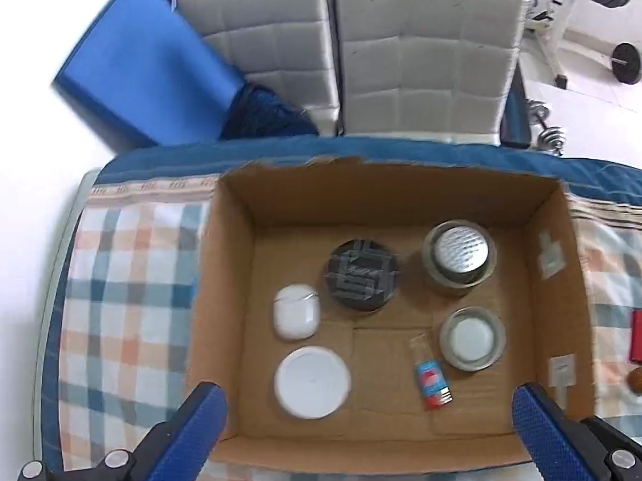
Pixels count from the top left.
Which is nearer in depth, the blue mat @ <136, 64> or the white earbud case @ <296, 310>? It looks like the white earbud case is nearer.
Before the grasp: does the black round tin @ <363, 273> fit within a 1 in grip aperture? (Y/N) N
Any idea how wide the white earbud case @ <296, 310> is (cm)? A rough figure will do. 5 cm
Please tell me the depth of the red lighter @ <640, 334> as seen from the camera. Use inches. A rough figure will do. About 14 in.
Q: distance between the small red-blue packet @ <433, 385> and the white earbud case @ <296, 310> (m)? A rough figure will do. I get 0.15 m.
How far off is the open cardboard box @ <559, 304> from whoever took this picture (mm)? Looks like 308 mm.
